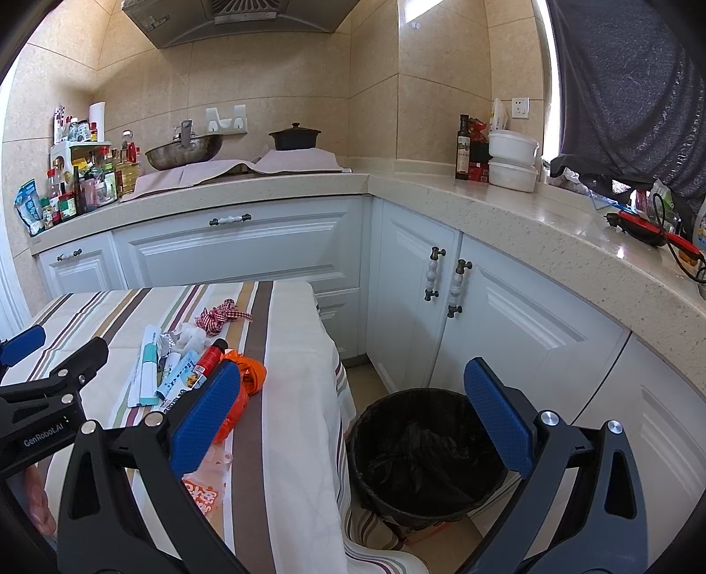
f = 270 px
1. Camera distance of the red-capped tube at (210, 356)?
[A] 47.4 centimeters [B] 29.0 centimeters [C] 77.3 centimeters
B
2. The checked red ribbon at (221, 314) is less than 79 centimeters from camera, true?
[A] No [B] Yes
B
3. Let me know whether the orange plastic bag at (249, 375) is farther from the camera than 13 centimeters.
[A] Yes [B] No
A
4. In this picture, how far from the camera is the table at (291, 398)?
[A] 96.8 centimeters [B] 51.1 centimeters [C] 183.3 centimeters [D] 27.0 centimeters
D
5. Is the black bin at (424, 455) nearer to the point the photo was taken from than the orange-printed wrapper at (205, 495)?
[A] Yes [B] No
B
